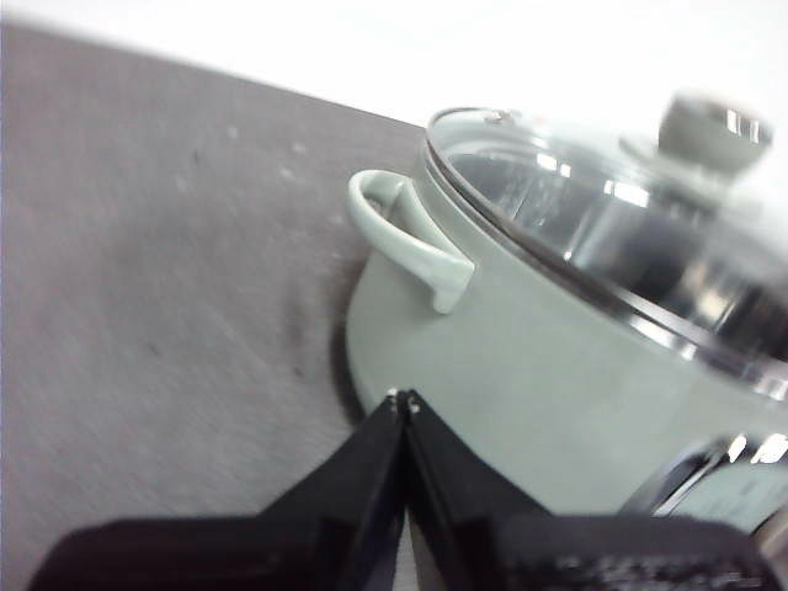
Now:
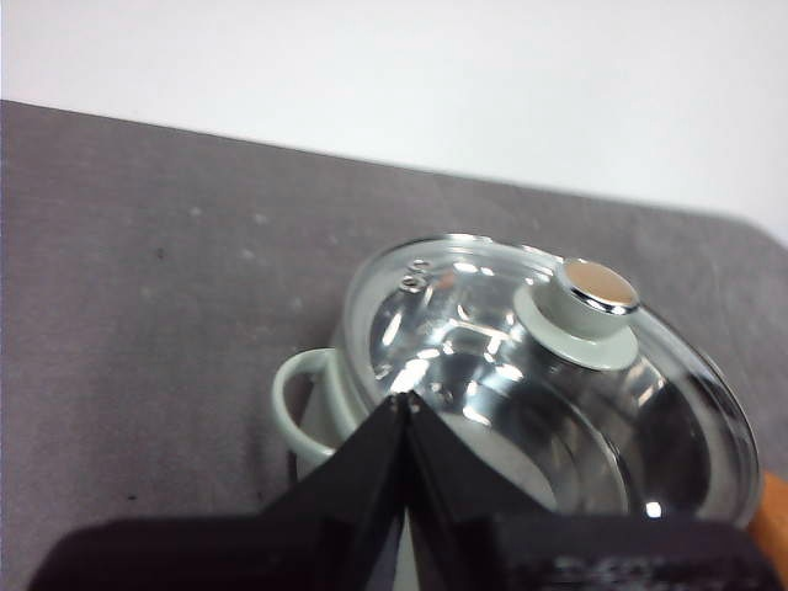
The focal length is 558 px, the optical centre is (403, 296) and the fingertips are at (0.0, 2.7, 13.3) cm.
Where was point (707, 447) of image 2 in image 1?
out of view
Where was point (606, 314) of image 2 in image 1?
[741, 139]
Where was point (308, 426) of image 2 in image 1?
[361, 299]
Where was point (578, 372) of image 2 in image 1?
[703, 215]
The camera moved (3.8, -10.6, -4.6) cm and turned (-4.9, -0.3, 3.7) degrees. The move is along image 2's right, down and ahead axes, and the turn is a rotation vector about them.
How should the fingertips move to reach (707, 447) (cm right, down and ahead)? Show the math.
Match in image 1: out of view, so can't triangulate
Depth by eye ≈ 32.0 cm
Right of the camera = (x − centre x) × depth / focal length = (707 − 403) × 32.0 / 558 = 17.4 cm
Down from the camera = (y − centre y) × depth / focal length = (447 − 296) × 32.0 / 558 = 8.7 cm
Offset = (right, down, depth) − fingertips = (17.4, 8.7, 32.0) − (0.0, 2.7, 13.3) = (17.4, 6.0, 18.7) cm
Would the fingertips close on that exact spot? no
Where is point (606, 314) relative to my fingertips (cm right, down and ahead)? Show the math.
Match in image 1: (741, 139)
Lens distortion: small
Without the rotation = (741, 139) rotated by (4.9, 0.3, -3.7) degrees = (743, 63)
Shift in y = 63 − 314 = -251 px
Pixels from centre = 63 − 296 = -233 px
Depth = (focal length × move down − pixels from centre × move ahead) / shift = (558 × (-10.6) − (-233) × (-4.6)) / (-251) = (-5914.8 − 1071.8) / (-251) = -6986.6 / (-251) = 27.8 cm
Right of the camera = (x − centre x) × depth / focal length = (606 − 403) × 27.8 / 558 = 10.1 cm
Down from the camera = (y − centre y) × depth / focal length = (314 − 296) × 27.8 / 558 = 0.9 cm
Offset = (right, down, depth) − fingertips = (10.1, 0.9, 27.8) − (0.0, 2.7, 13.3) = (10.1, -1.8, 14.5) cm
Would the fingertips close on that exact spot? no
